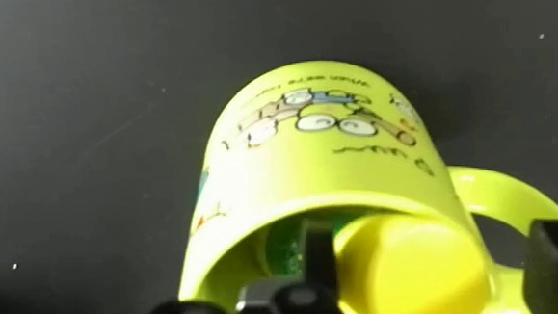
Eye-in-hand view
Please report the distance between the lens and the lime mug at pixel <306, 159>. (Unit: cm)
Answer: Depth: 17.6 cm.
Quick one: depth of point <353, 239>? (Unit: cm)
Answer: Roughly 16.5 cm from the viewpoint.
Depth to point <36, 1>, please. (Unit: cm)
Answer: 23.8 cm or so.
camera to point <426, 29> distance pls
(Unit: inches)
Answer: It's roughly 9.6 in from the lens.
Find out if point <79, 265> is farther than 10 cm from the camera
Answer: Yes
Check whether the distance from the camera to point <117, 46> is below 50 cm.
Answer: Yes
